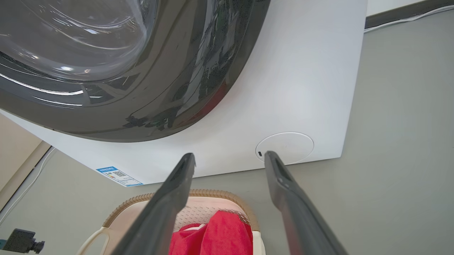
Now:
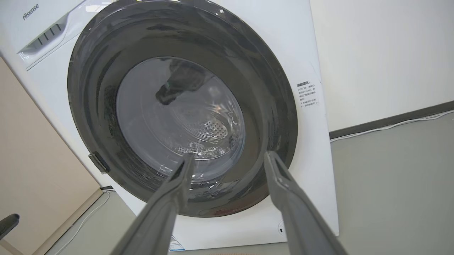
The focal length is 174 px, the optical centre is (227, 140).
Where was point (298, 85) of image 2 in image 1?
out of view
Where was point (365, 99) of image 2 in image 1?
out of view
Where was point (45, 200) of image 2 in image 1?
out of view
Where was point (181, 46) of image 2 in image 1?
out of view
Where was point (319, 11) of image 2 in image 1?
out of view
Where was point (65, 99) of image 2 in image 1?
out of view
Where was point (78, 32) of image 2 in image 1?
out of view
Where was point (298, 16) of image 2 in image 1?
out of view
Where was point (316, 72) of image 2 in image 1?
out of view
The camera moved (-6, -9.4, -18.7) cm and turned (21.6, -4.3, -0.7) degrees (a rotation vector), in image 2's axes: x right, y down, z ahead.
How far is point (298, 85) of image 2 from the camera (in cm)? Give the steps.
Same point in image 1: out of view, so can't triangulate
Depth ≈ 31.2 cm
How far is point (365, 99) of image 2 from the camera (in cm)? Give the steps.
Same point in image 1: out of view, so can't triangulate
Depth ≈ 85.9 cm
